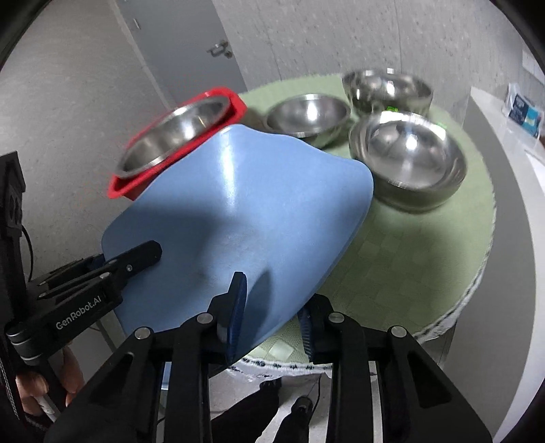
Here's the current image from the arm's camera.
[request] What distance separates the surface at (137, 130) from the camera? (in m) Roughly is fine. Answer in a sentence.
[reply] The surface at (137, 130) has a depth from the camera of 1.31 m.
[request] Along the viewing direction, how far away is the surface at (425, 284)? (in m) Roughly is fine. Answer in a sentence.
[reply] The surface at (425, 284) sits 0.12 m from the camera.
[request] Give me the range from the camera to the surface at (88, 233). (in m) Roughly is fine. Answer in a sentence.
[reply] The camera is separated from the surface at (88, 233) by 1.21 m.
